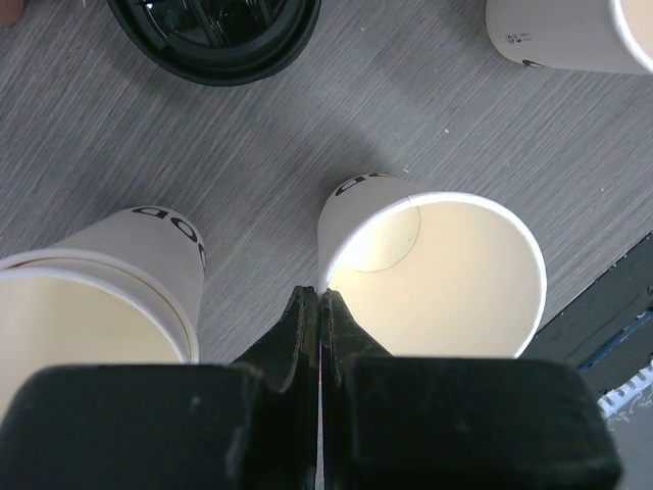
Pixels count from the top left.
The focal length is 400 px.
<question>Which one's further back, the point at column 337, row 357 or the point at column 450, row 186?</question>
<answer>The point at column 450, row 186</answer>
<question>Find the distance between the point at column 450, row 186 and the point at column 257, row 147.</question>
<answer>About 127 mm</answer>
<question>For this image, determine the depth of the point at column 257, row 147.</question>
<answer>About 240 mm</answer>
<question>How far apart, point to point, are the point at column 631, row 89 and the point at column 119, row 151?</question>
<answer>About 320 mm</answer>
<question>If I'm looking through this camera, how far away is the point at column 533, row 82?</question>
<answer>About 246 mm</answer>
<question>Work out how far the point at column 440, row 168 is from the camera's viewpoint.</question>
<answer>About 258 mm</answer>
